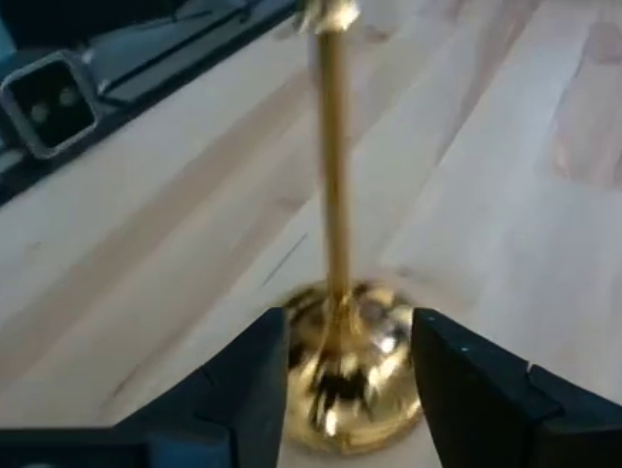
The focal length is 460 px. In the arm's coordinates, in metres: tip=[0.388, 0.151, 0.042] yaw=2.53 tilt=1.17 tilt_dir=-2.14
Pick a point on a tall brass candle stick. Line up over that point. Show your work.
Tall brass candle stick: at (354, 410)
Going straight down, the gripper lands at: (365, 422)
Offset right in the picture ≈ -0.003 m
Offset up in the picture ≈ 0.003 m
Picture right, in the arm's axes = (cos(yaw), sin(yaw)) = (cos(2.53), sin(2.53)) = (-0.819, 0.574)
Picture up, in the arm's axes = (-sin(yaw), cos(yaw)) = (-0.574, -0.819)
Move = offset right × picture right + offset up × picture up = -0.003 × (-0.819, 0.574) + 0.003 × (-0.574, -0.819) = (0.001, -0.004) m
Target = tip + move = (0.388, 0.151) + (0.001, -0.004) = (0.389, 0.147) m
Distance to move = √(0.001² + (-0.004)²) = 0.004 m
Lined up to begin with (within 0.02 m)? 0.004 < 0.02, so yes
